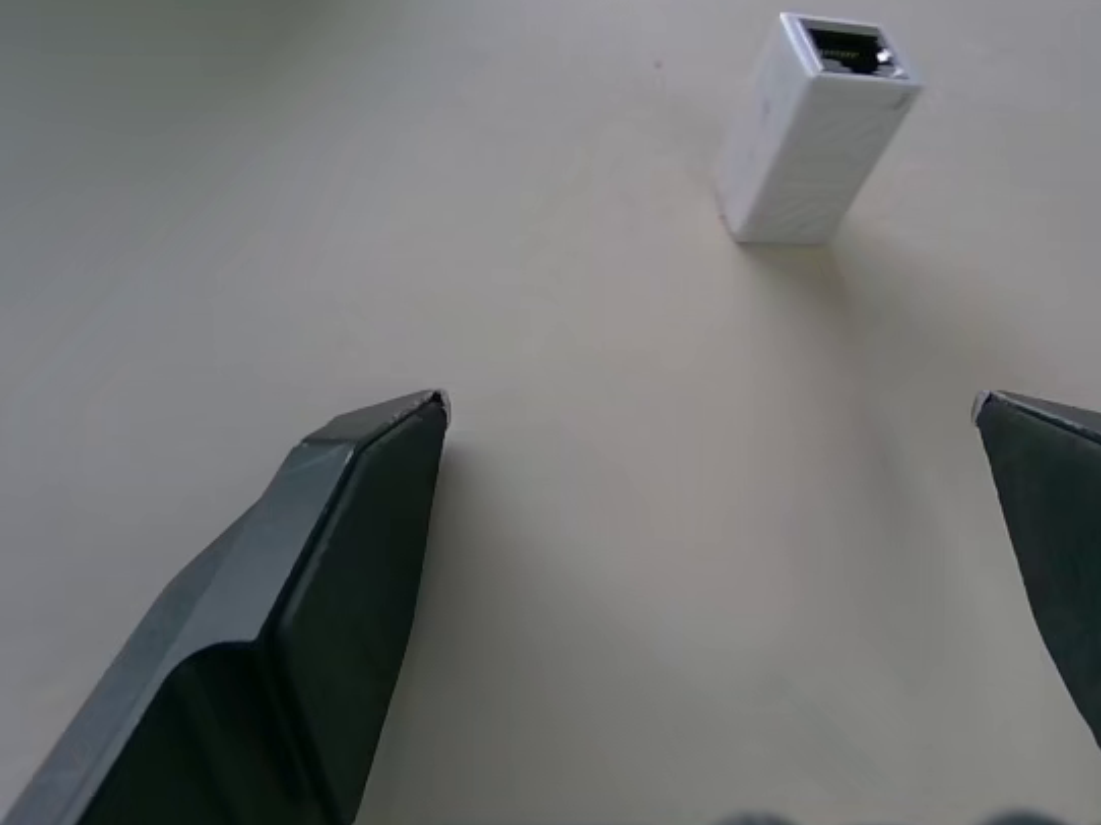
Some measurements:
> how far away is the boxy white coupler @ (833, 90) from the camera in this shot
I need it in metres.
The camera is 0.112 m from the boxy white coupler @ (833, 90).
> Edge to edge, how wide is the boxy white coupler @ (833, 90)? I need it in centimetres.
Somewhere near 2.3 cm.
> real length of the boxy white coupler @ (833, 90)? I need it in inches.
Probably 1.4 in.
